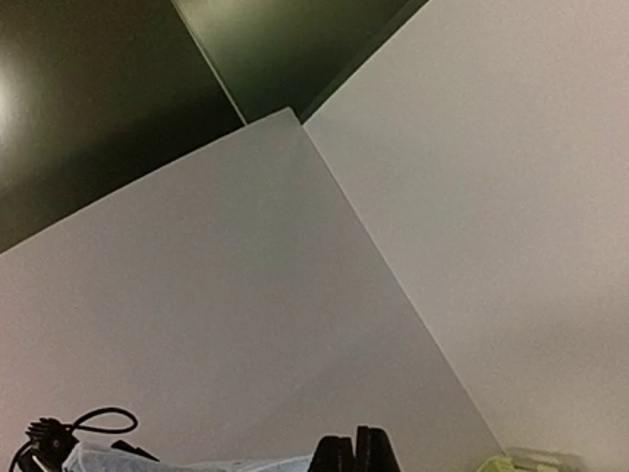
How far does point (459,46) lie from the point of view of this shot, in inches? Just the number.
25.9

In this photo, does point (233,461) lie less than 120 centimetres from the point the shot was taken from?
Yes

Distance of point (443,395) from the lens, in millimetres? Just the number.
1061

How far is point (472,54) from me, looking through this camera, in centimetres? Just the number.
65.0

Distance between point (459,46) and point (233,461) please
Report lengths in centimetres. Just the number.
78.4

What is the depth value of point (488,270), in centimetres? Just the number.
83.4

